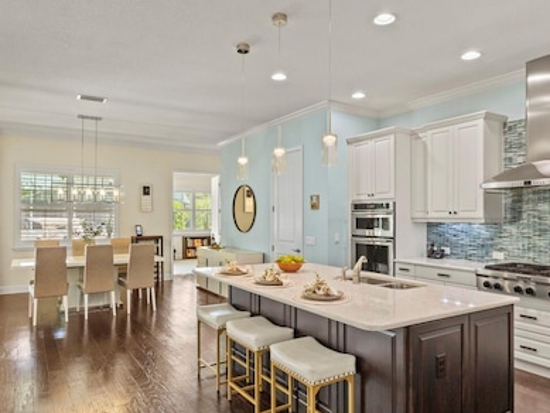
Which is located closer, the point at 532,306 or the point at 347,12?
the point at 347,12

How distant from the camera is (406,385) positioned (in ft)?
6.82

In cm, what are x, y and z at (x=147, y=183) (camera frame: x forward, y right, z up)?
(842, -264, 48)

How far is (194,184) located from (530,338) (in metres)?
10.1

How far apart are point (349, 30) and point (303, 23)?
15.8 inches

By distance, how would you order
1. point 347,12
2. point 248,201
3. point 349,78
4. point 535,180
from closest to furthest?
point 347,12, point 535,180, point 349,78, point 248,201

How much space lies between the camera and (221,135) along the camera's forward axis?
7.68m

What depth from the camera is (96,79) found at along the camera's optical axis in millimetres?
4479

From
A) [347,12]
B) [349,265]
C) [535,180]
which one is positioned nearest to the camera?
[347,12]

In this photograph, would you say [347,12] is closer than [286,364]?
No

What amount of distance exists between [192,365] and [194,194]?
882 centimetres

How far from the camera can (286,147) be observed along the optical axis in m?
6.13

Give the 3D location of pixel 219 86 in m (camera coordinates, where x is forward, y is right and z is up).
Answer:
(4.71, -0.64, 1.38)

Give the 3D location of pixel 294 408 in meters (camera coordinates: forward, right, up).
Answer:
(2.79, 0.13, -1.39)

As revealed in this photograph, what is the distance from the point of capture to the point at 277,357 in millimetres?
2383

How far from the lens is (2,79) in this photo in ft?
14.6

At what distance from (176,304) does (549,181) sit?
508 centimetres

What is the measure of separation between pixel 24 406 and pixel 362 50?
393cm

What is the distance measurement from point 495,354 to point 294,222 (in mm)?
3635

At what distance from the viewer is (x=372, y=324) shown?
1945mm

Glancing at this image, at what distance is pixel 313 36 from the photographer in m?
3.36

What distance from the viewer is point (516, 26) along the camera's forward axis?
3.18 metres

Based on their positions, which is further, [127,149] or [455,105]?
[127,149]
